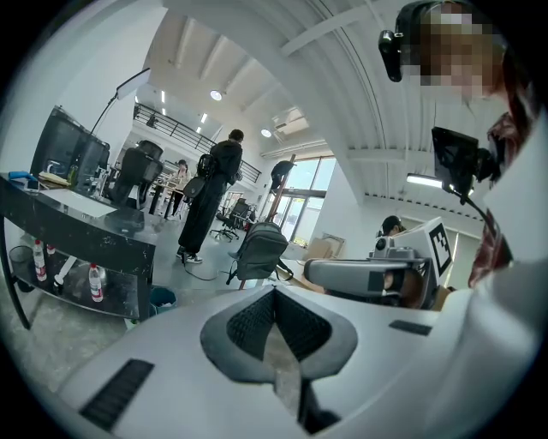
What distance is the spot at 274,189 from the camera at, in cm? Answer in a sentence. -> The spot at 274,189 lies at roughly 109 centimetres from the camera.
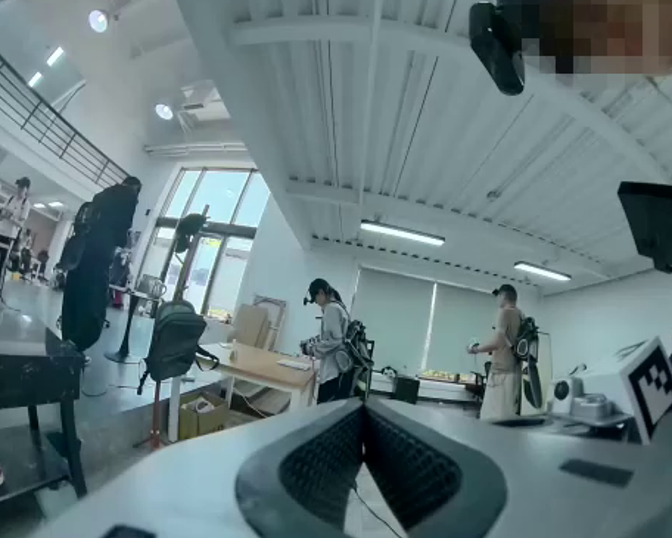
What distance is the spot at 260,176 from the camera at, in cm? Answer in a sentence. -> The spot at 260,176 lies at roughly 565 centimetres from the camera.
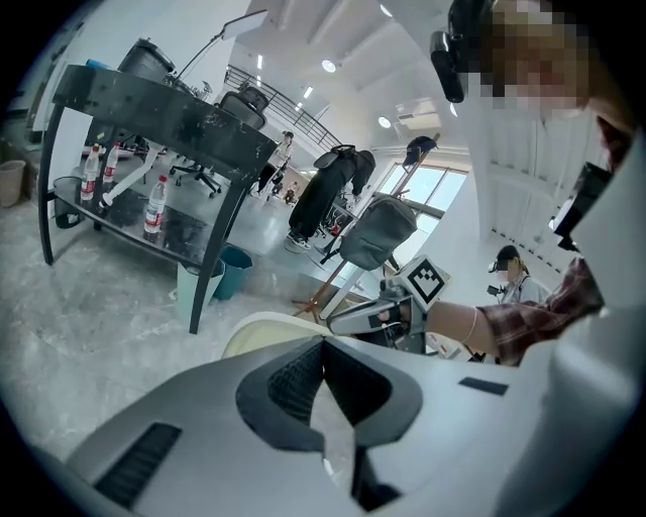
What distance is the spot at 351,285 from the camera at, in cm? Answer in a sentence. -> The spot at 351,285 lies at roughly 130 centimetres from the camera.
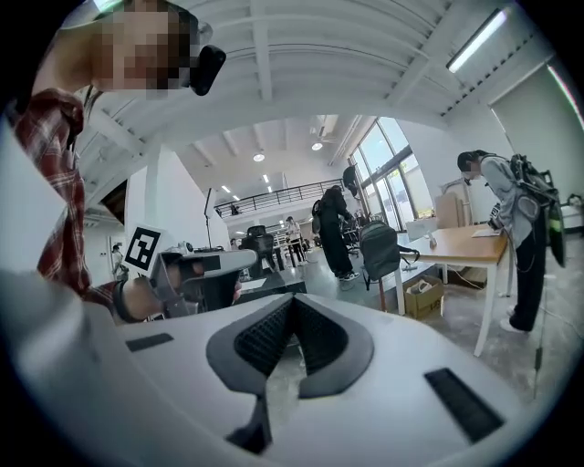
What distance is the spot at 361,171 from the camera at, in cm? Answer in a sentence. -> The spot at 361,171 lies at roughly 578 centimetres from the camera.
